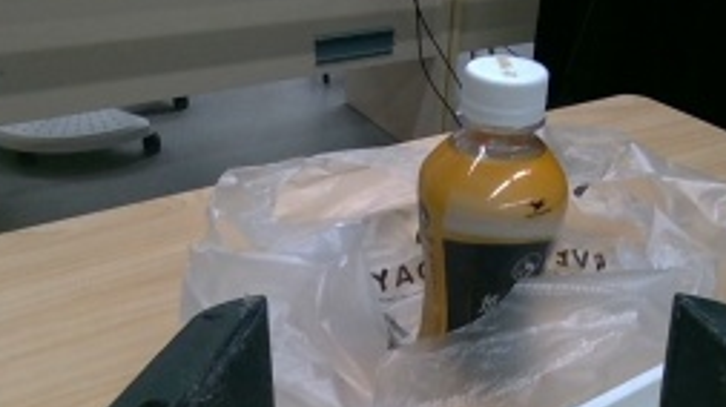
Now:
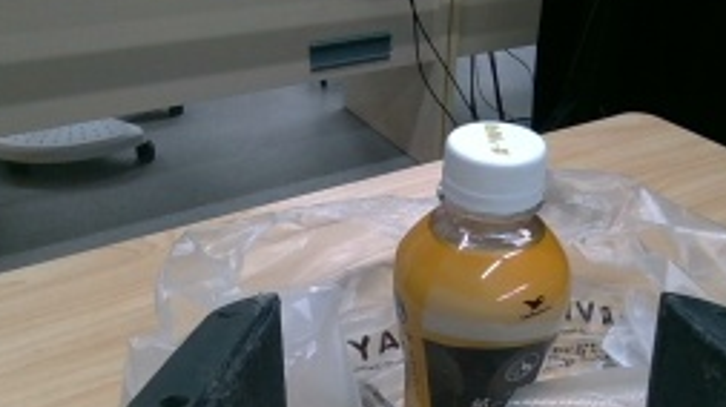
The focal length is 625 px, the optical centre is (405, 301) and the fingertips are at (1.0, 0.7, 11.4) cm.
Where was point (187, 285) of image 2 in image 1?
[233, 214]
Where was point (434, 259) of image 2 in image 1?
[453, 168]
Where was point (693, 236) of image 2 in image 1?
[676, 184]
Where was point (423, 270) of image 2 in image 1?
[443, 179]
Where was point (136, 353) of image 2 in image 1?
[196, 258]
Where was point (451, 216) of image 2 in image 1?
[469, 132]
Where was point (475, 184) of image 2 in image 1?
[490, 101]
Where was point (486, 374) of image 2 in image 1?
[495, 269]
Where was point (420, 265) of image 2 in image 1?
[440, 175]
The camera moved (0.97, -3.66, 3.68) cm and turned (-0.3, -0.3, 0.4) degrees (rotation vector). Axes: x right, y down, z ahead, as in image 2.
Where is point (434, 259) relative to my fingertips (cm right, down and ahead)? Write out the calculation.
In image 1: (453, 168)
Lens distortion: small
Corrected for the turn = (453, 168) rotated by (0.3, 0.3, -0.4) degrees = (455, 164)
Parallax in y = 164 - 259 = -95 px
Pixels from centre = 164 - 301 = -137 px
Depth = (focal length * move down - pixels from centre * move ahead) / parallax = (625 * (-3.66) - (-137) * 3.68) / (-95) = (-2287.5 - (-504.16)) / (-95) = -1783.34 / (-95) = 18.8 cm
Right of the camera = (x - centre x) * depth / focal length = (434 - 405) * 18.8 / 625 = 0.9 cm
Down from the camera = (y - centre y) * depth / focal length = (259 - 301) * 18.8 / 625 = -1.3 cm
From the fingertips = (right, down, depth) - fingertips = (0.9, -1.3, 18.8) - (1.0, 0.7, 11.4) = (-0.1, -2.0, 7.4) cm
Would the fingertips close on that exact spot? no
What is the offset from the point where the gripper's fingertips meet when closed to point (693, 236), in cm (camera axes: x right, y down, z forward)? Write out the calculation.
In image 1: (676, 184)
Lens distortion: small
Corrected for the turn = (676, 184) rotated by (0.3, 0.3, -0.4) degrees = (679, 178)
Parallax in y = 178 - 236 = -58 px
Pixels from centre = 178 - 301 = -123 px
Depth = (focal length * move down - pixels from centre * move ahead) / parallax = (625 * (-3.66) - (-123) * 3.68) / (-58) = (-2287.5 - (-452.64)) / (-58) = -1834.86 / (-58) = 31.6 cm
Right of the camera = (x - centre x) * depth / focal length = (693 - 405) * 31.6 / 625 = 14.6 cm
Down from the camera = (y - centre y) * depth / focal length = (236 - 301) * 31.6 / 625 = -3.3 cm
From the fingertips = (right, down, depth) - fingertips = (14.6, -3.3, 31.6) - (1.0, 0.7, 11.4) = (13.6, -4.0, 20.2) cm
Would the fingertips close on that exact spot? no
